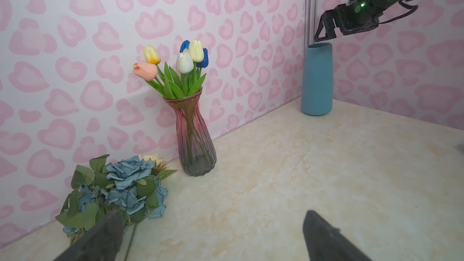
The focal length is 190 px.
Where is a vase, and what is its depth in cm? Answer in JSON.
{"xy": [196, 145], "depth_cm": 48.9}
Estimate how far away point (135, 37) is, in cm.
48.0
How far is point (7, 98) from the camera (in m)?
0.39
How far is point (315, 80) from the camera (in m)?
0.60
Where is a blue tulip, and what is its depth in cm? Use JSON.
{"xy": [203, 63], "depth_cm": 44.4}
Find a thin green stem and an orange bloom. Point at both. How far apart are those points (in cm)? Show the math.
Thin green stem: at (135, 223), depth ≈ 40.0 cm
Orange bloom: at (146, 70), depth ≈ 36.7 cm
Offset in the image plane ≈ 30.3 cm
Depth offset = 40.0 - 36.7 = 3.3 cm
Distance = sqrt(offset in the image plane^2 + depth offset^2) = sqrt(30.3^2 + 3.3^2) = 30.5 cm
